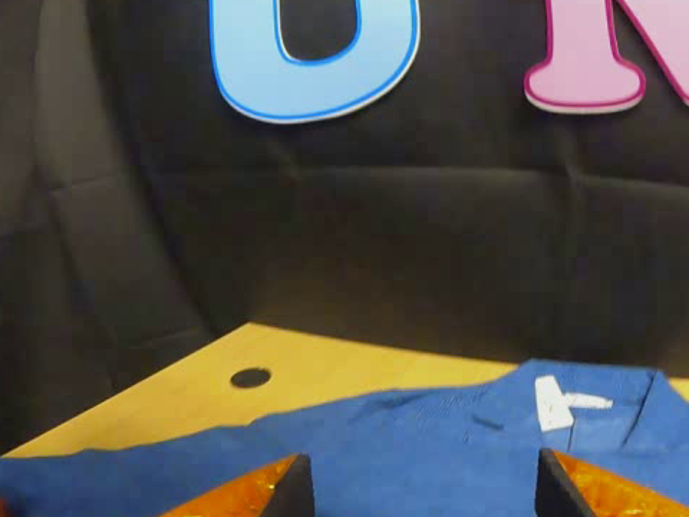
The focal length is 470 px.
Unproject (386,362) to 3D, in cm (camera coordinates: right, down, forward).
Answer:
(5.1, 14.8, 56.1)

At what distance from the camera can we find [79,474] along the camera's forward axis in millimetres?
380

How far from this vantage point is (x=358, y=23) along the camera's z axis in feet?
1.438

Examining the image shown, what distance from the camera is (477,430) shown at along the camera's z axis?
383 millimetres

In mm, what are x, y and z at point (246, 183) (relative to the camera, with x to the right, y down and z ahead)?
(-132, -113, 594)

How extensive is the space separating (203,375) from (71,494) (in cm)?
27.1

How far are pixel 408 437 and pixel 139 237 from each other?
575mm

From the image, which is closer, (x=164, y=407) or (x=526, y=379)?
(x=526, y=379)

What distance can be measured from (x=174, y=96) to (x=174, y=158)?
0.104 m

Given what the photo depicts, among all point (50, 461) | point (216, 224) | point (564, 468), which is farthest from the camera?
point (216, 224)

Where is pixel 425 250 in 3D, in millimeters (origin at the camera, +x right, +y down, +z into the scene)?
(89, -10, 501)

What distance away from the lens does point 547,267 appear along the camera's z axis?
1.413ft

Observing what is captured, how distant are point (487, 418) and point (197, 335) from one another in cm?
56.7

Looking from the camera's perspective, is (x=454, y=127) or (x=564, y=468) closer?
(x=564, y=468)

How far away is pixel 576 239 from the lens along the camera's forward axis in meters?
0.403

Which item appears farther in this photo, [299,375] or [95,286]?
[95,286]

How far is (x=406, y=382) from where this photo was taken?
50.6 cm

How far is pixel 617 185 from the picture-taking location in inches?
14.20

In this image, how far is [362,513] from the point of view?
0.954 ft

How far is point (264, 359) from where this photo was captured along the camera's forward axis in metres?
0.609

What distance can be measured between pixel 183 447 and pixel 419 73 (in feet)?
1.596

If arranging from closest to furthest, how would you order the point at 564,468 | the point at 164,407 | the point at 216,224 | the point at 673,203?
1. the point at 564,468
2. the point at 673,203
3. the point at 164,407
4. the point at 216,224

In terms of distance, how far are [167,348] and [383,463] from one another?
0.553 meters
